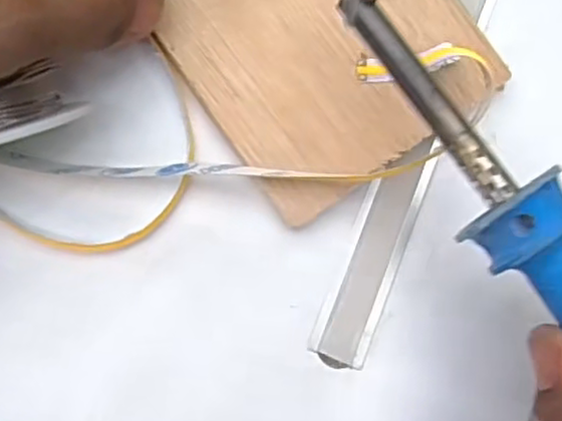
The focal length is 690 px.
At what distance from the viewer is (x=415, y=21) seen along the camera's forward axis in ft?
0.757

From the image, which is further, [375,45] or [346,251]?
[346,251]

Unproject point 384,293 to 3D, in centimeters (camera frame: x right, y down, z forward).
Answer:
(3.5, 2.8, 23.4)

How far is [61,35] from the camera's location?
160mm

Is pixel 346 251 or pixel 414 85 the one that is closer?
pixel 414 85

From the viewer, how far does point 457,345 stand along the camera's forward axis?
23.4cm

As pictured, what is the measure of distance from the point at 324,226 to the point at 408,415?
0.068 metres

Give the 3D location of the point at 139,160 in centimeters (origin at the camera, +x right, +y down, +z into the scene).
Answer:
(-4.5, -1.6, 22.3)

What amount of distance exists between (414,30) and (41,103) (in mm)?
123

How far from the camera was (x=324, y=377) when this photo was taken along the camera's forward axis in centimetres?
23.0

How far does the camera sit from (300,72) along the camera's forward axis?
0.225 m

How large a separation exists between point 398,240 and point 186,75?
0.090 m

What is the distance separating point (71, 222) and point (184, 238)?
1.36 inches

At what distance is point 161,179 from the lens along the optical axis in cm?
21.8

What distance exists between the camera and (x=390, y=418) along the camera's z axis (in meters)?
0.232

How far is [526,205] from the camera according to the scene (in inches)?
6.73

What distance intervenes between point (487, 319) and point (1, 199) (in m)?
0.161

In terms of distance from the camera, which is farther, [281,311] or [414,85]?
[281,311]

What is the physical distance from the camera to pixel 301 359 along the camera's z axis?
22.9 cm

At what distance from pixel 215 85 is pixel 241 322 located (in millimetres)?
77

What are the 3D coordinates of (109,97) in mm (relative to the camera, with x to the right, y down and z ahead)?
(-56, -37, 226)
